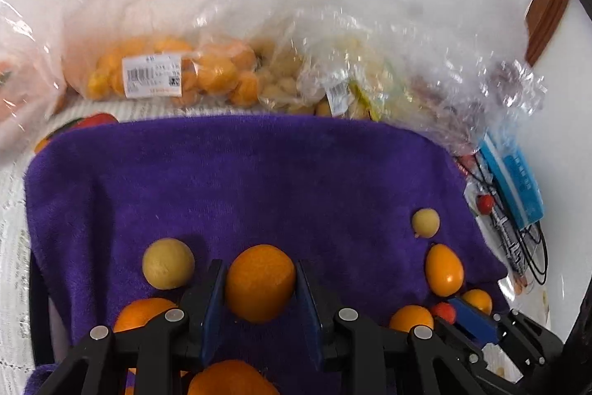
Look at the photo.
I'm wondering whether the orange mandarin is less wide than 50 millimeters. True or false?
True
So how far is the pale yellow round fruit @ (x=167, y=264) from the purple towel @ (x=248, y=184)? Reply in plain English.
Roughly 80 millimeters.
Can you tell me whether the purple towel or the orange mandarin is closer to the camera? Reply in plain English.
The orange mandarin sits closer.
